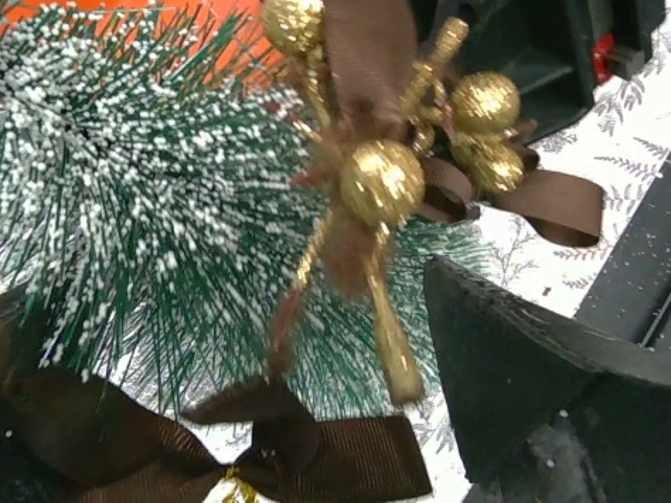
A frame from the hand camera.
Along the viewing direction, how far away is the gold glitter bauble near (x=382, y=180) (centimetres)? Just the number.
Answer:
10
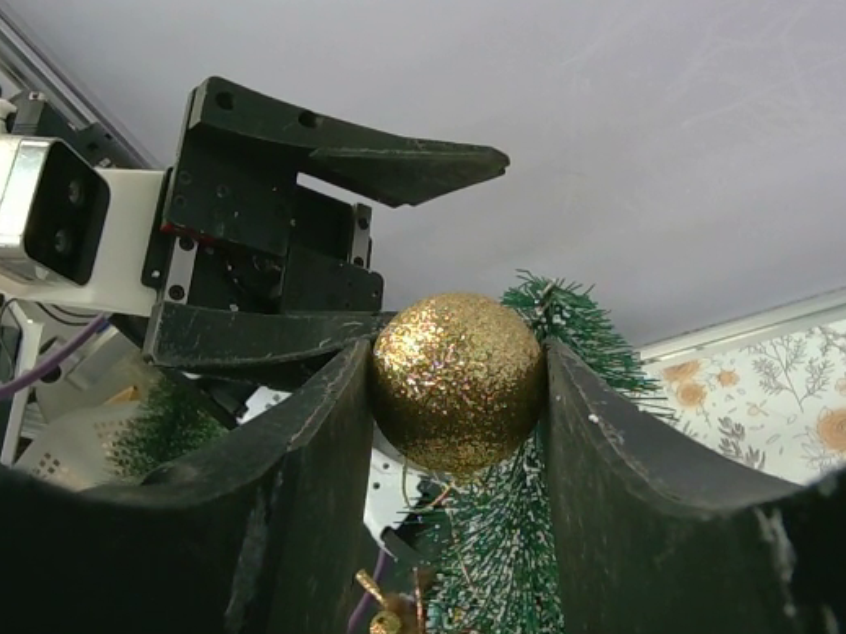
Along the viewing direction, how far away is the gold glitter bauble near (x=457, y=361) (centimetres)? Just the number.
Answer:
12
